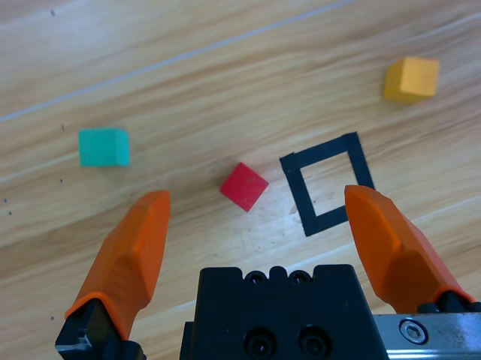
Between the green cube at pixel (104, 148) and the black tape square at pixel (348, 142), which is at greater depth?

The black tape square is more distant.

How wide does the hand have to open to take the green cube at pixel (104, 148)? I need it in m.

Roughly 0.052 m.

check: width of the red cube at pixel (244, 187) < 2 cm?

no

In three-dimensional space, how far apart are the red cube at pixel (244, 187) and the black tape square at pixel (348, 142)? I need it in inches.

About 5.8 in apart.

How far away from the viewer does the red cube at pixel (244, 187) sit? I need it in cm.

Maybe 32.0 cm.

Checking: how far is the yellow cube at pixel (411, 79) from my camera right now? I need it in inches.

It's 12.8 in away.

